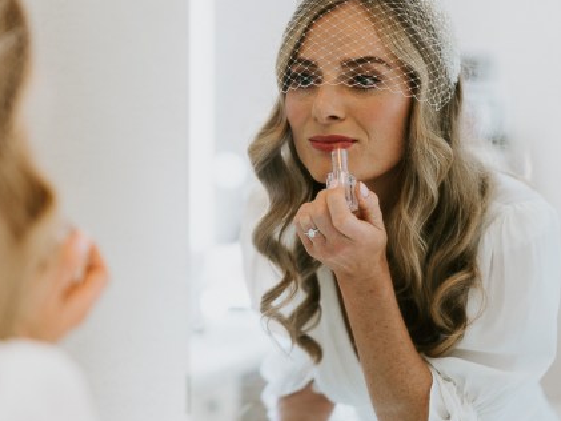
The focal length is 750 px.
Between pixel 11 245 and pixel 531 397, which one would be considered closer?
pixel 11 245

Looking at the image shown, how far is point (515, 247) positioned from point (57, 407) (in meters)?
0.49

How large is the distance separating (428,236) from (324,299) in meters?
0.16

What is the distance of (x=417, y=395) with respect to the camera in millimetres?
775

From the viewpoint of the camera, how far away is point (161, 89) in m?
0.73

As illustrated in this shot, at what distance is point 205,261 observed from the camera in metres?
0.90

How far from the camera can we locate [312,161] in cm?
79

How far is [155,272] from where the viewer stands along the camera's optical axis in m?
0.75

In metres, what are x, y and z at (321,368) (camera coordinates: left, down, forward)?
(-0.05, 0.19, 0.89)

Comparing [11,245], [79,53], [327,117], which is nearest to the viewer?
[11,245]

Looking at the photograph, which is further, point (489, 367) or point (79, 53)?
point (489, 367)

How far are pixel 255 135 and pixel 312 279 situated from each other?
186 millimetres

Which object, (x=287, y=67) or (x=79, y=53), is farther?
(x=287, y=67)

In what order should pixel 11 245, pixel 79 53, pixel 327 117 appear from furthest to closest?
pixel 327 117
pixel 79 53
pixel 11 245

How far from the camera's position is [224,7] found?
0.85 metres

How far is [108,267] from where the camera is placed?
69 centimetres

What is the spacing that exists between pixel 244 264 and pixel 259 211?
2.8 inches

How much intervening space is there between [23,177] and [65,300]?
0.10 meters

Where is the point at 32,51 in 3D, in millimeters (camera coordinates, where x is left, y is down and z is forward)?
(183, -118, 554)

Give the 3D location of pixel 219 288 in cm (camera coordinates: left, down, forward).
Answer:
(7, 9, 90)

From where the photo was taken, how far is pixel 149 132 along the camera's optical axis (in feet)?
2.38

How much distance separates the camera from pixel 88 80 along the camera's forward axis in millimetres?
653

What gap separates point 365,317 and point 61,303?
0.34m
